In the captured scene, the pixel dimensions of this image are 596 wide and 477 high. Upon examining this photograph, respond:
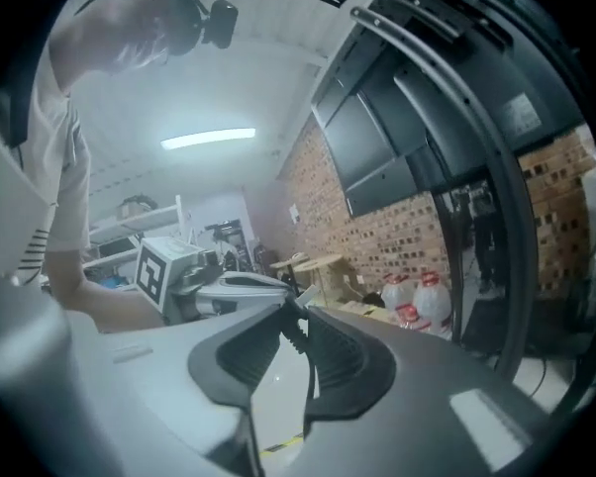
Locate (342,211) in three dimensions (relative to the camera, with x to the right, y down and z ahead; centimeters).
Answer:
(46.4, -28.5, 152.7)

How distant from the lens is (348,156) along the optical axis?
50.6cm

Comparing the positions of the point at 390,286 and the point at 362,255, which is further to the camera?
the point at 362,255

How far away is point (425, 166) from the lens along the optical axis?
10.65 inches

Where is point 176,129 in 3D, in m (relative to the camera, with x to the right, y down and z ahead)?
(-1.536, -1.374, 1.307)

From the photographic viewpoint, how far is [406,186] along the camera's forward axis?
0.319 m

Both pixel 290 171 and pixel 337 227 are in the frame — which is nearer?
pixel 337 227

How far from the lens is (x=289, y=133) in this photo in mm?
1982

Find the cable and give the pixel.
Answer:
(287, 328)

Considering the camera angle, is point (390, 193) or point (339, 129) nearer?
point (390, 193)

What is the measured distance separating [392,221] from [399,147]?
2.829ft

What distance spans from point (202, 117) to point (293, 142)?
1284mm

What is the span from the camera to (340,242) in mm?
1682

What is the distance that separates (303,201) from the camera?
7.195ft

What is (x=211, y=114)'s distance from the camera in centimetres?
135.6

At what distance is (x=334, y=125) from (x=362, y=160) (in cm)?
24.4

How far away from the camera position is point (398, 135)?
30.6cm

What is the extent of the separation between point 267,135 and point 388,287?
2608 millimetres
